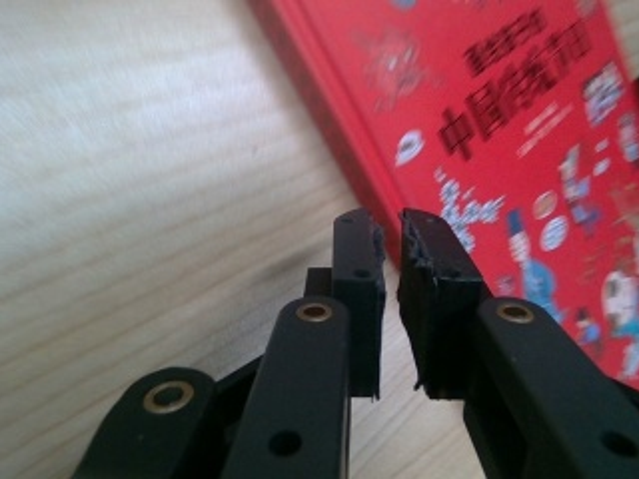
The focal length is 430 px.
Q1. Taking the spot at 442,282 as the closer one, how much farther is the spot at 254,352?
A: 6.8 cm
B: 2.0 cm
C: 3.7 cm
A1. C: 3.7 cm

Q2. The spot at 130,36 is how far from the spot at 442,282?
A: 8.9 cm
B: 5.5 cm
A2. A: 8.9 cm

Q3. Find the real distance, not the image one, between the spot at 218,360 and the spot at 238,64.
A: 7.6 cm
B: 4.7 cm
A3. A: 7.6 cm

Q4. Report the depth value at the spot at 518,144.
A: 2.6 cm
B: 4.7 cm
C: 8.6 cm
D: 15.7 cm
A4. D: 15.7 cm

Q5. Please give distance of the spot at 254,352 from the spot at 402,118.
A: 7.9 cm
B: 16.6 cm
A5. A: 7.9 cm

Q6. what is distance of the spot at 238,64 to the camera
A: 5.9 cm
B: 3.1 cm
C: 11.5 cm
A6. C: 11.5 cm

Q7. Depth-wise, which is further back, the spot at 130,36 or the spot at 402,118?
A: the spot at 130,36
B: the spot at 402,118
A7. B: the spot at 402,118

Q8. Please report the distance between the lens and the spot at 218,360.
A: 20.7 cm
B: 10.7 cm
A8. B: 10.7 cm

